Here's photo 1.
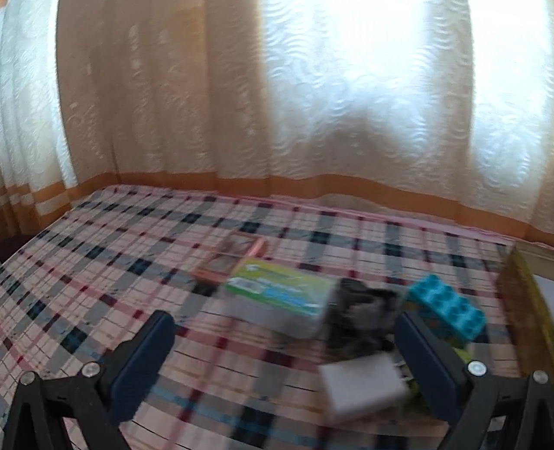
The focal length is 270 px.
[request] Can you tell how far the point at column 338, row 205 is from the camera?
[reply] 375 mm
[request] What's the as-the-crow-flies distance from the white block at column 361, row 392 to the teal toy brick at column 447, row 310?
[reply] 85 mm
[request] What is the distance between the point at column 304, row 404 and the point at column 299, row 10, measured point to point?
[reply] 375 mm
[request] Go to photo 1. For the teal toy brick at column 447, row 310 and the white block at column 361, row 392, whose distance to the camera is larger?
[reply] the teal toy brick
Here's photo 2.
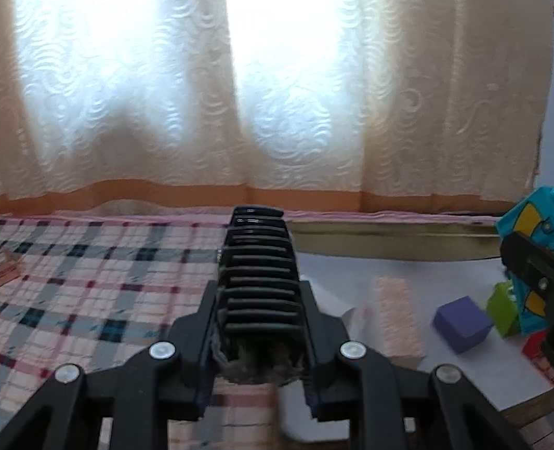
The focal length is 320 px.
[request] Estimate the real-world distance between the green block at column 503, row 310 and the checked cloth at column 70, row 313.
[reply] 370 mm
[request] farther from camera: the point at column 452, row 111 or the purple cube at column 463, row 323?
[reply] the point at column 452, row 111
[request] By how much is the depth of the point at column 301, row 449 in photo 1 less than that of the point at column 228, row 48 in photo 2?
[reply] 179 mm
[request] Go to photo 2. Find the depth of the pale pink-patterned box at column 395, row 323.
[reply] 181 mm
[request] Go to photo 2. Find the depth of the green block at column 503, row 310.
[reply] 213 mm
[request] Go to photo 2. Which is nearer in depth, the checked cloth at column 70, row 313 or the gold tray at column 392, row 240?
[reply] the checked cloth
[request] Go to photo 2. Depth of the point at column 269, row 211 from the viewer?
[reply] 128 mm
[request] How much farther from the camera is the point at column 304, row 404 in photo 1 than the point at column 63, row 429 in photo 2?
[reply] 92 mm
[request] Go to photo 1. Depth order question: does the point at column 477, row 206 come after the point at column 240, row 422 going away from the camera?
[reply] yes
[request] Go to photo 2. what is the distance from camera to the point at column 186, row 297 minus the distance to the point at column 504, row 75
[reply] -49 mm
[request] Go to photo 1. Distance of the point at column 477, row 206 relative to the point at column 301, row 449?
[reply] 372 mm
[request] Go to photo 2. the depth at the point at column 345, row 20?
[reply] 273 mm
